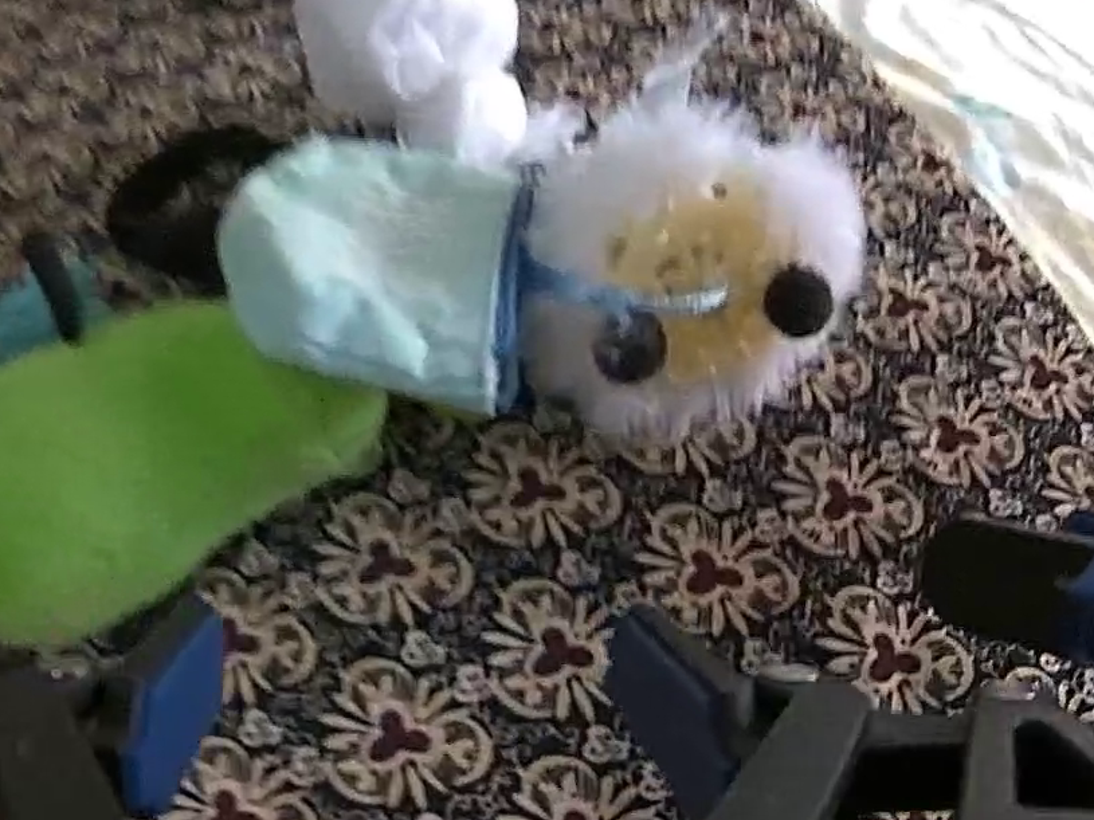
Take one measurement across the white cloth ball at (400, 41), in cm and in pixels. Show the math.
True size ≈ 7.5 cm
Edges: (303, 51), (517, 30)
Size in pixels = √((517 - 303)² + (51 - 30)²) = 215 px
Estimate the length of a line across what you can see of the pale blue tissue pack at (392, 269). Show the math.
True size ≈ 7.4 cm
Edges: (216, 231), (514, 296)
Size in pixels = √((514 - 216)² + (296 - 231)²) = 305 px
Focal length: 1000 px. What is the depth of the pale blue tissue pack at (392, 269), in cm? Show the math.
Depth = focal length × true size / size in pixels = 1000 × 7.4 / 305 = 24.3 cm
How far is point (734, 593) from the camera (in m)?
0.26
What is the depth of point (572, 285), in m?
0.25
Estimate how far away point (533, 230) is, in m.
0.26
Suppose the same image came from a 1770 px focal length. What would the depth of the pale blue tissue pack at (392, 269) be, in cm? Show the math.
Depth = focal length × true size / size in pixels = 1770 × 7.4 / 305 = 42.9 cm
